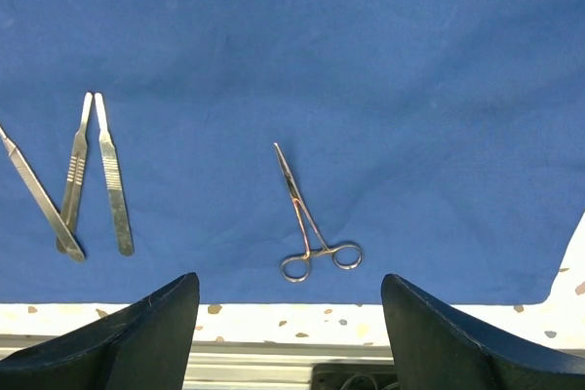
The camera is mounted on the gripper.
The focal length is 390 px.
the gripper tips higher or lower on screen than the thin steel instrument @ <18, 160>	lower
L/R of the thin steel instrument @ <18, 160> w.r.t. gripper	left
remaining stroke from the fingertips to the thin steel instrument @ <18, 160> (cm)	11.6
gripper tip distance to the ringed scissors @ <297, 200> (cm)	12.5
